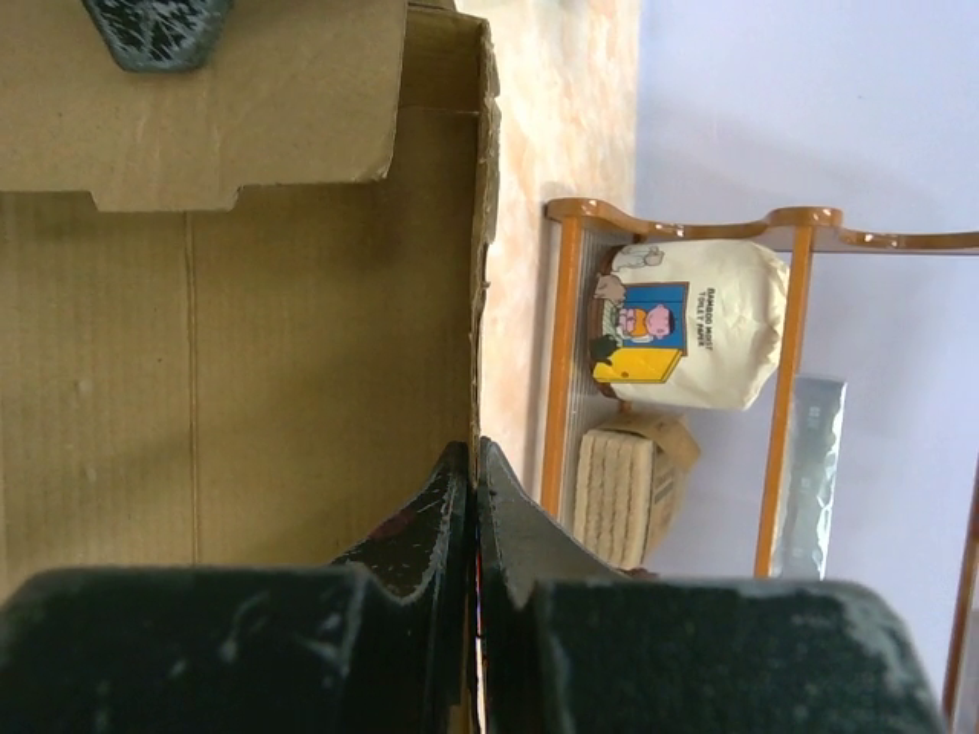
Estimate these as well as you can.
* **the bag at pixel (684, 314) - width (inches):** 5
* **lens-to-bag at pixel (684, 314) distance (inches):** 16
